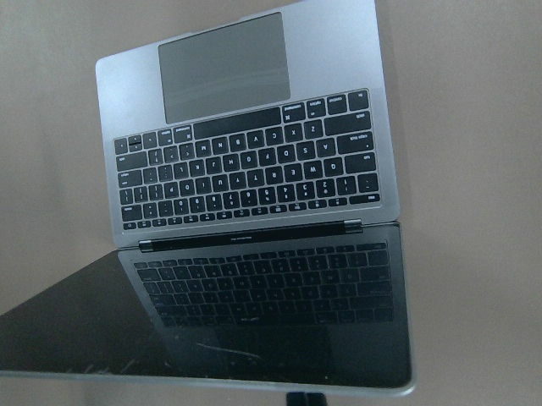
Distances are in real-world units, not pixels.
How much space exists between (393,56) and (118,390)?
45.7 centimetres

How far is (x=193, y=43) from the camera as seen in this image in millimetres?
398

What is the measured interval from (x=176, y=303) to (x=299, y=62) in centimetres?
23.9

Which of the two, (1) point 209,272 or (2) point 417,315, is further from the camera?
(2) point 417,315

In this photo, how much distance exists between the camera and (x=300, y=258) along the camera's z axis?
0.300m

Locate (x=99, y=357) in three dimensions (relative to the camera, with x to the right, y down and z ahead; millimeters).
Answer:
(-95, 86, 215)

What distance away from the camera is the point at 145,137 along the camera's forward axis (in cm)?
41.8

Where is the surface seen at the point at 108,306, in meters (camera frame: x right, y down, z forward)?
(-0.117, 0.075, 0.281)

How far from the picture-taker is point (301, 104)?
36.3 cm

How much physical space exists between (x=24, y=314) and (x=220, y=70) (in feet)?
0.890

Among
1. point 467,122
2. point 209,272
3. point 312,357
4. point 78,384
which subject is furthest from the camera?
point 78,384

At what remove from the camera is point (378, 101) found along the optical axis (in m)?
0.342

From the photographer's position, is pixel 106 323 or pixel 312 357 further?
pixel 106 323

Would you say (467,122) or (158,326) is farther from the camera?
(467,122)

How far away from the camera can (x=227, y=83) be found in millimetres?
386

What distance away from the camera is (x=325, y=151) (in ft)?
1.171

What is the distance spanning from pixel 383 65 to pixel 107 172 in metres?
0.308

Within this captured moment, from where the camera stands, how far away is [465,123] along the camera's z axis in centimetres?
32.9

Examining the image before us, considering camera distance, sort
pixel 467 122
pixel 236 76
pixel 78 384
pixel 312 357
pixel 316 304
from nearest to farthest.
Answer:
pixel 312 357 < pixel 316 304 < pixel 467 122 < pixel 236 76 < pixel 78 384

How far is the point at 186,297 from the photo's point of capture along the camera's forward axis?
0.271 metres

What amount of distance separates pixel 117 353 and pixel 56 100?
0.367 metres

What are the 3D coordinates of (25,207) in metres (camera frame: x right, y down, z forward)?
(-0.306, 0.007, 0.485)

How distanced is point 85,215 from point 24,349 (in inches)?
9.37
